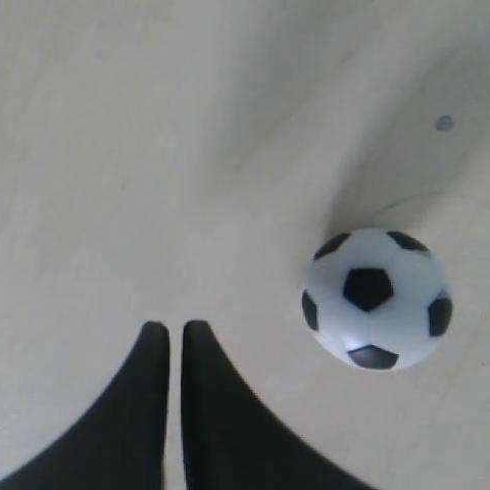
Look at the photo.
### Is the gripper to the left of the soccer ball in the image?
Yes.

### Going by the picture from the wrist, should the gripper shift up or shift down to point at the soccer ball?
Up.

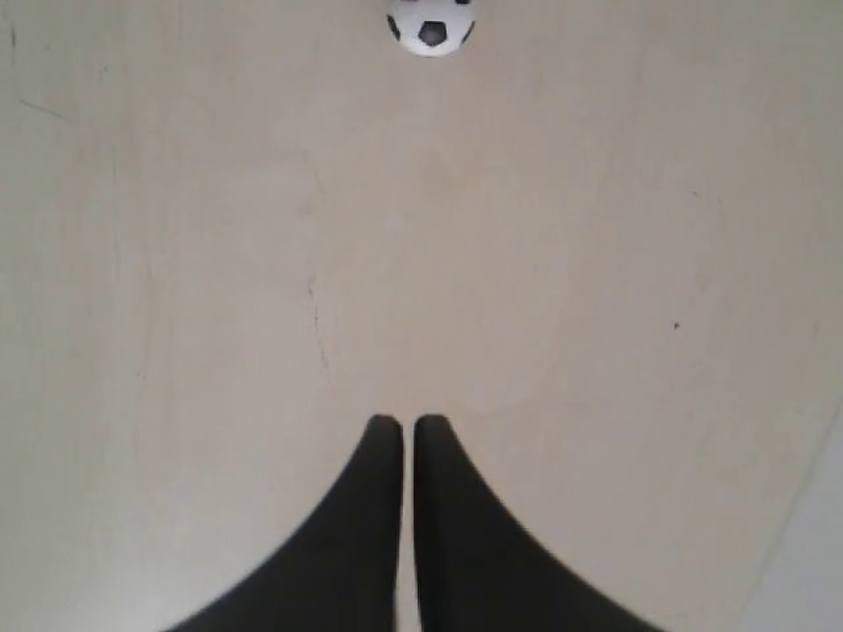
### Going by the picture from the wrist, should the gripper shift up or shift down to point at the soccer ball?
Up.

